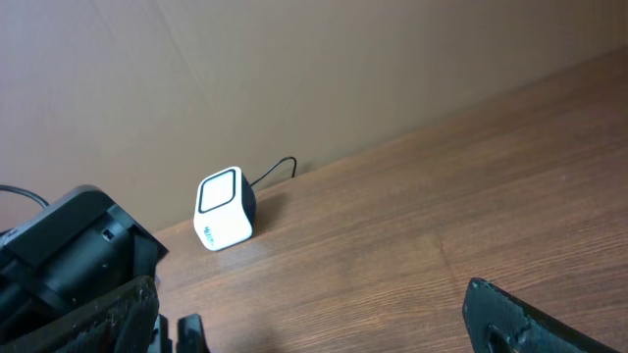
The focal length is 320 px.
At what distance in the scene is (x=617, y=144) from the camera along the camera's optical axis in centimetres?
34.9

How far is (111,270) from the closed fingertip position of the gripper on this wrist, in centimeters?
14.0

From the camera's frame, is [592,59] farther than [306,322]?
Yes

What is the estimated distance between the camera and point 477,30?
543 millimetres

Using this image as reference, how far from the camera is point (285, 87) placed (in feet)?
1.945

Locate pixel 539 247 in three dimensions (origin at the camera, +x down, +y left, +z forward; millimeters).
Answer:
(65, -204, 282)

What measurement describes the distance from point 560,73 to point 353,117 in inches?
14.35

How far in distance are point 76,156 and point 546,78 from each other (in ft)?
3.010

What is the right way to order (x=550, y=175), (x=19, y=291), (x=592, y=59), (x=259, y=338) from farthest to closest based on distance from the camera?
(x=592, y=59), (x=550, y=175), (x=259, y=338), (x=19, y=291)

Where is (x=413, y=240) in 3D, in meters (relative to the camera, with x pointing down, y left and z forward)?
(0.073, -0.115, 0.357)

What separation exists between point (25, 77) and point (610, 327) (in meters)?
0.870

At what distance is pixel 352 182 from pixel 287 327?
0.266m

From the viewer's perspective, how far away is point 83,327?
6.6cm

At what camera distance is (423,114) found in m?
0.609

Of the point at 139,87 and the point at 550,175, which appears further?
the point at 139,87

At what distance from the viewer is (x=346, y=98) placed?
59.9cm

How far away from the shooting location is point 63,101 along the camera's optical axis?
1.990 ft

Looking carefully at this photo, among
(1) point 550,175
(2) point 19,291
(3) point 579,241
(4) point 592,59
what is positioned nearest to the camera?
(2) point 19,291

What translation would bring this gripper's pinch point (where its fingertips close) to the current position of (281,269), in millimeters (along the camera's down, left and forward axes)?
(87, 39, 319)

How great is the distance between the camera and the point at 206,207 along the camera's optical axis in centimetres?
52.2

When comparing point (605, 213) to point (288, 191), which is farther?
point (288, 191)

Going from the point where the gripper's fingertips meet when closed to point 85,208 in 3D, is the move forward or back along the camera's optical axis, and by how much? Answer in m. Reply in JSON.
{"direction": "forward", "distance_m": 0.083}

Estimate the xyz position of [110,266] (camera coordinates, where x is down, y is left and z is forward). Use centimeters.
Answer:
(5.1, 11.2, 17.7)

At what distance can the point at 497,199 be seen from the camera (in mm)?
355

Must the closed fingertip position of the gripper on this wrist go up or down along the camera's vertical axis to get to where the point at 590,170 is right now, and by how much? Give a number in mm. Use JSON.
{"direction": "up", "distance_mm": 40}

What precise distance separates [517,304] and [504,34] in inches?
24.19

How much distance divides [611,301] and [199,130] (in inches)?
24.45
